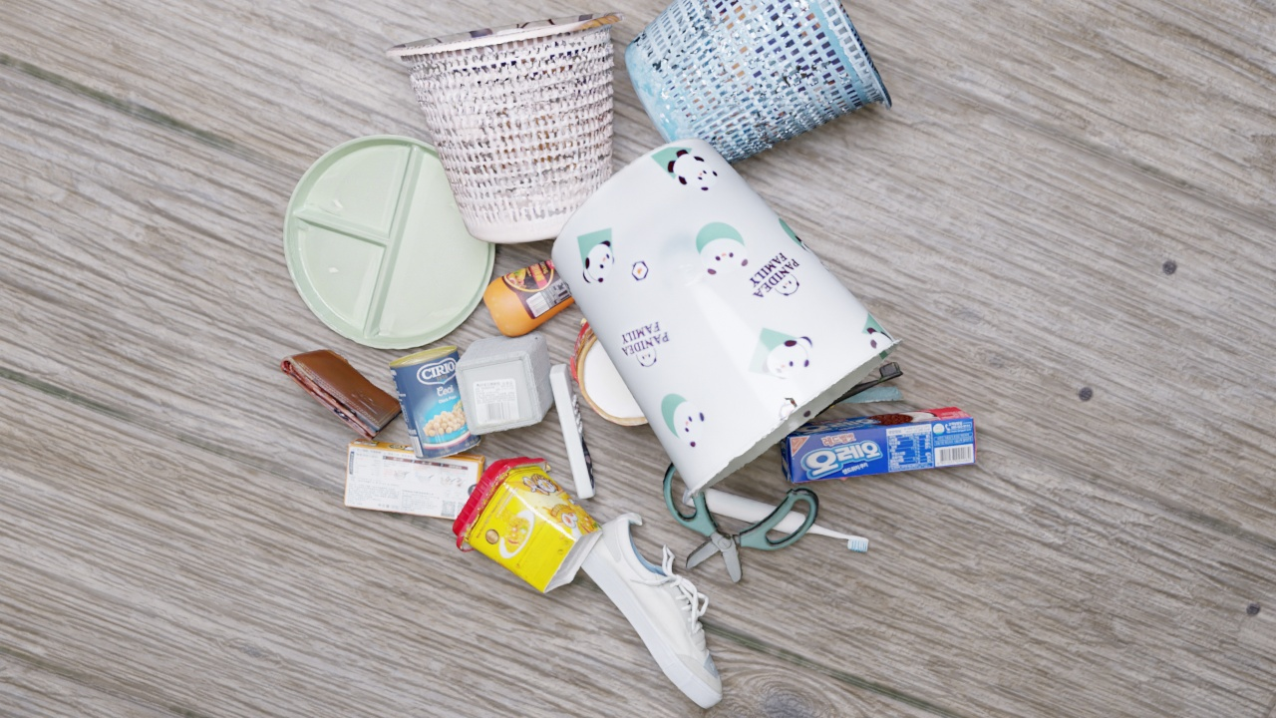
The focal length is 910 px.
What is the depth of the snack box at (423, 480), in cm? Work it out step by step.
Opposite edges: (346, 466), (477, 482)
True size ≈ 15.1 cm
Size in the image = √((477 - 346)² + (482 - 466)²) = 132 px
Depth = focal length × true size / size in the image = 910 × 15.1 / 132 = 104.1 cm
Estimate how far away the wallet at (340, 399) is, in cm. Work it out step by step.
Opposite edges: (295, 354), (386, 425)
True size ≈ 12.5 cm
Size in the image = √((386 - 295)² + (425 - 354)²) = 115 px
Depth = focal length × true size / size in the image = 910 × 12.5 / 115 = 98.9 cm
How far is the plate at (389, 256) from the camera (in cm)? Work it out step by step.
Opposite edges: (389, 136), (389, 350)
True size ≈ 23.3 cm
Size in the image = 350 - 136 = 214 px
Depth = focal length × true size / size in the image = 910 × 23.3 / 214 = 99.1 cm
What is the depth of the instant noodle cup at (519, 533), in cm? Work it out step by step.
Opposite edges: (475, 487), (586, 557)
True size ≈ 14.3 cm
Size in the image = √((586 - 475)² + (557 - 487)²) = 131 px
Depth = focal length × true size / size in the image = 910 × 14.3 / 131 = 99.3 cm
